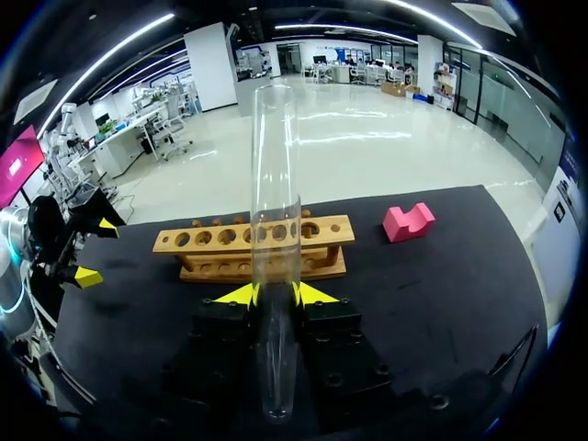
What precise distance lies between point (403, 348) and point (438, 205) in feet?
0.975

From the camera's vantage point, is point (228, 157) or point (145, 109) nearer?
point (228, 157)

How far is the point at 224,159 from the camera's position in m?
2.217

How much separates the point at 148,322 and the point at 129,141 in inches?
152.77

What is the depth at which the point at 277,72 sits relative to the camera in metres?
4.952

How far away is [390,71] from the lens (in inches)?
163.38

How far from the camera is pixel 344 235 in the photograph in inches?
7.50

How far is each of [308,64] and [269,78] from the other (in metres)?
3.164

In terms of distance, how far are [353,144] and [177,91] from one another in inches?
170.52

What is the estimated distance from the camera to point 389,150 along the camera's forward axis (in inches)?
80.78

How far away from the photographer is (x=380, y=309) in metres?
0.200

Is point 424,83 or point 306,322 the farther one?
point 424,83

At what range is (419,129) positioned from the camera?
2576 mm

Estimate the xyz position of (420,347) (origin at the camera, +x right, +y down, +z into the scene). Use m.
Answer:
(0.170, 0.165, 0.149)

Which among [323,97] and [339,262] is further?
[323,97]

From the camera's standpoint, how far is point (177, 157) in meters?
2.489

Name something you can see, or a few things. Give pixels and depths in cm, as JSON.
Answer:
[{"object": "pink block", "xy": [409, 223], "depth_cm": 24.4}]

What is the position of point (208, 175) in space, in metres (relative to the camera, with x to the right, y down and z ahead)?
(-0.815, -0.429, 2.003)
